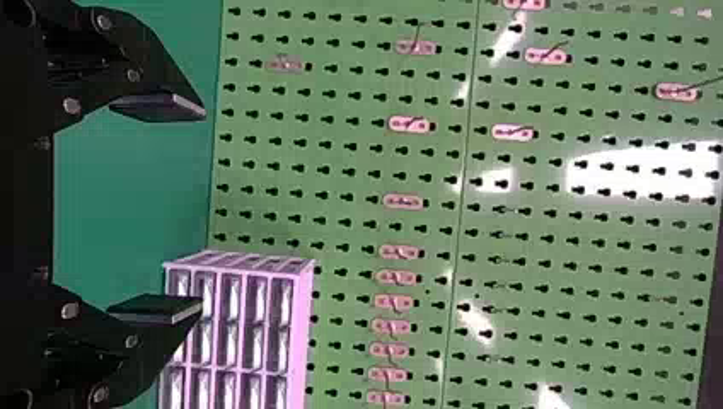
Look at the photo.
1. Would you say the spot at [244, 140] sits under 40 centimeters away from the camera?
no
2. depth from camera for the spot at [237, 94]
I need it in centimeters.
73 centimeters
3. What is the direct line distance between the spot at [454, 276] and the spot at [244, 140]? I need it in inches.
20 inches
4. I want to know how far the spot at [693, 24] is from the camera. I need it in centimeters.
69 centimeters
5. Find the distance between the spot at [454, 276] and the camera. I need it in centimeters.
73 centimeters
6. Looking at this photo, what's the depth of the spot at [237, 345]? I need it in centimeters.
59 centimeters
